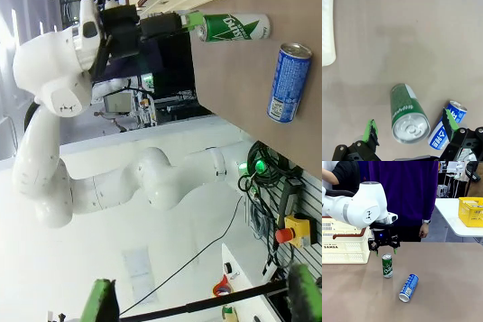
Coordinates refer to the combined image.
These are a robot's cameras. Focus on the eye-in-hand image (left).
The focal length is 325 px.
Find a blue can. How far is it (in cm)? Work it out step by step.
Position in the image: (288, 80)
Opposite edges: (273, 79), (304, 87)
Size in the image = √((304 − 273)² + (87 − 79)²) = 32 px
Actual size ≈ 5.2 cm
Depth = focal length × actual size / size in the image = 325 × 5.2 / 32 = 52.8 cm
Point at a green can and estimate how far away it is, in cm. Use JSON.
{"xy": [231, 27], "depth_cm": 53.2}
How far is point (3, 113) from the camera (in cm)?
334.6
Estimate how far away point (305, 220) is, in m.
0.821
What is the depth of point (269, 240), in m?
1.089
